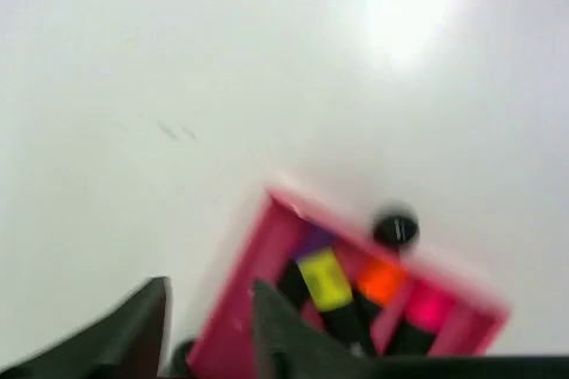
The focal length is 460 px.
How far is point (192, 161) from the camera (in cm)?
36.2
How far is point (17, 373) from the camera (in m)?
0.075
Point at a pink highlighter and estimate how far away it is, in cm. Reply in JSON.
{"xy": [430, 304], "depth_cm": 31.8}
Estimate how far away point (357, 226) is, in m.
0.338
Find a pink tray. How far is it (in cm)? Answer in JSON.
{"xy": [220, 359], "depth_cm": 38.2}
